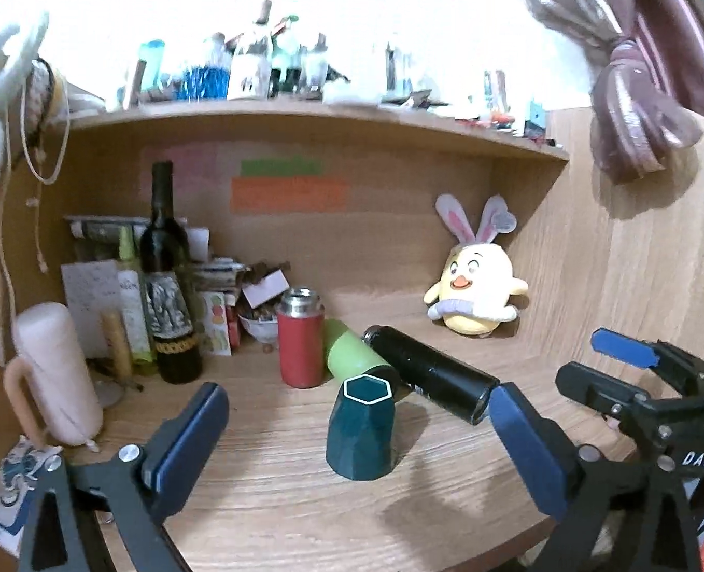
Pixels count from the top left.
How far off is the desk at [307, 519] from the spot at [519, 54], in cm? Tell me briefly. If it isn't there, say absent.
Looks like 89.9 cm.

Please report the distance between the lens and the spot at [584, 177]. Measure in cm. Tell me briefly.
Estimated at 38.9 cm.

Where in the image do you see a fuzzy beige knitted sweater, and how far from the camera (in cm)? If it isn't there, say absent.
absent

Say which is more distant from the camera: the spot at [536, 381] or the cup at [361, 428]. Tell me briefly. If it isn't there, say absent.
the spot at [536, 381]

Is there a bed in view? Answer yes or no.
no

